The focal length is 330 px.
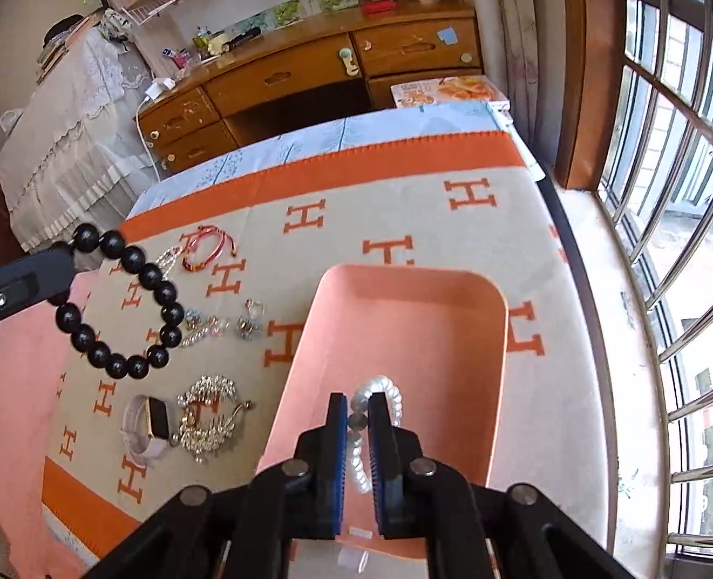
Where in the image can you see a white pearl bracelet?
(362, 399)

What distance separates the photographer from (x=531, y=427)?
18.3 centimetres

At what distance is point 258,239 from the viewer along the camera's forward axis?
1.166ft

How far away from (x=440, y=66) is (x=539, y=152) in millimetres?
384

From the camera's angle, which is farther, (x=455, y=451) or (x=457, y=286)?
(x=457, y=286)

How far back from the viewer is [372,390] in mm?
126

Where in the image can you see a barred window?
(705,215)

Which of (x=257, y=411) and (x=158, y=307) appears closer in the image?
(x=257, y=411)

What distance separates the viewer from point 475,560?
0.138 ft

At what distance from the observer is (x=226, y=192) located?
437 millimetres

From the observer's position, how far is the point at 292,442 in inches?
7.76

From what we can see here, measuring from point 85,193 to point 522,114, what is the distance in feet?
5.68

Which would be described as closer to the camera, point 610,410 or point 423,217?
point 423,217

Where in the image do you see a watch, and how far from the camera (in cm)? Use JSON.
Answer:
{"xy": [150, 425], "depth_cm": 23.7}

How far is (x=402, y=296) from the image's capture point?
0.25 metres

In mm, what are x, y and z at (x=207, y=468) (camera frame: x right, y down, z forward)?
(-126, 147, 227)

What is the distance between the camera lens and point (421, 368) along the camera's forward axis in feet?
0.74

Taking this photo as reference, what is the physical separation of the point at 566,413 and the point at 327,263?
23.7 cm

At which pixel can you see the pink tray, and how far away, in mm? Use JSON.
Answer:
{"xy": [408, 290], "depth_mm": 243}

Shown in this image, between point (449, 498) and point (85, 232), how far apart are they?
0.17m

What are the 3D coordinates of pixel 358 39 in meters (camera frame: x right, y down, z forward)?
(0.006, -0.684, 0.711)
